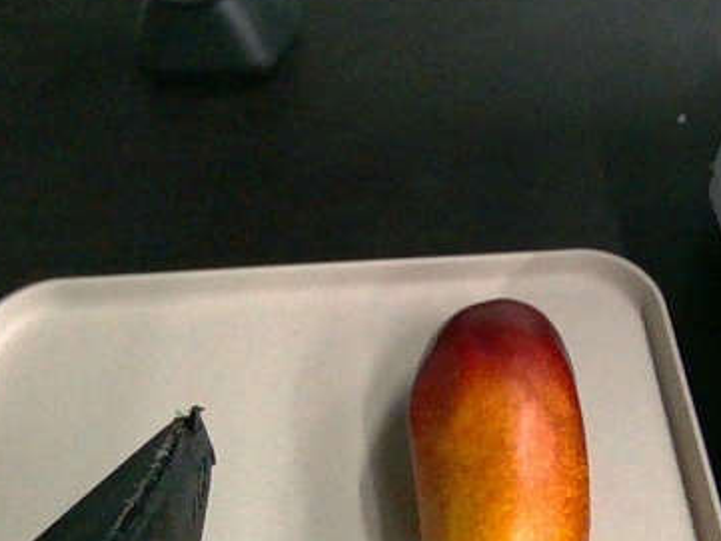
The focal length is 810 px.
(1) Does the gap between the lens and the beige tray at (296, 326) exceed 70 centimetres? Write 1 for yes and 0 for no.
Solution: 0
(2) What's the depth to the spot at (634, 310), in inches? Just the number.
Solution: 13.3
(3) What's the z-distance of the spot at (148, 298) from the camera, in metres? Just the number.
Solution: 0.381
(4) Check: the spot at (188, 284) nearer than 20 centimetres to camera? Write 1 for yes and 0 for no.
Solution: 0
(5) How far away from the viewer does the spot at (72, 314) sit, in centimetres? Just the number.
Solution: 38.3
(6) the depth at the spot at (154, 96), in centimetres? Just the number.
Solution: 48.8
